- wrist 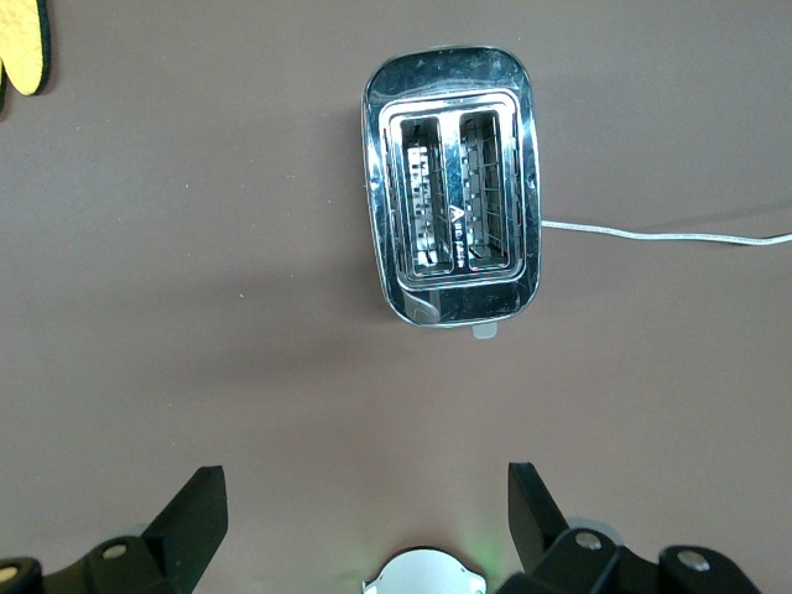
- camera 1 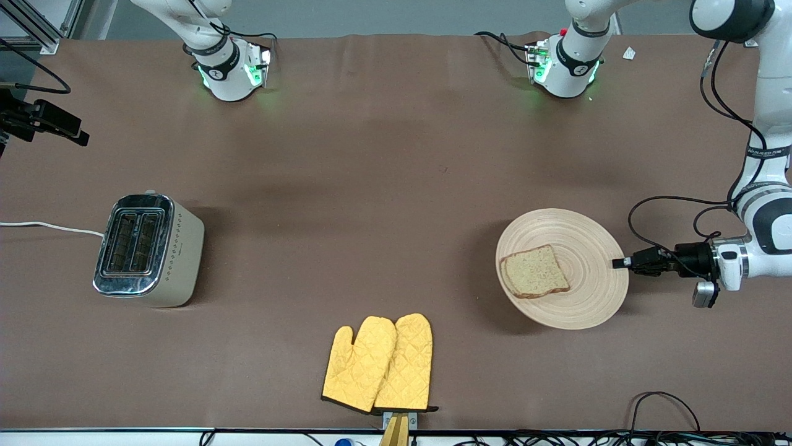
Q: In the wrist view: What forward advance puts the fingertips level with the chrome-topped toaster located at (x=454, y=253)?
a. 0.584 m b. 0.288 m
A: b
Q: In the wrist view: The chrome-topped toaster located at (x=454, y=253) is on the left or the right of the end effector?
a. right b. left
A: a
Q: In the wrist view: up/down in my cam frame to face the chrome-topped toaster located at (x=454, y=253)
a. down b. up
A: b
